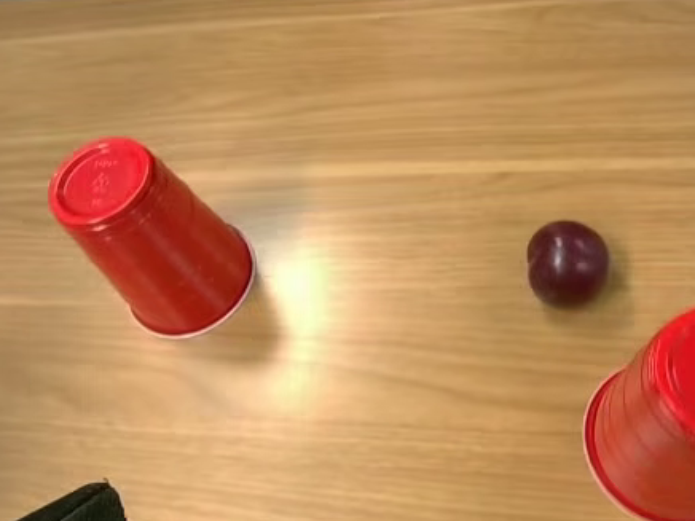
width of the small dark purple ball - 4.9 cm
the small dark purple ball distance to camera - 36.3 cm
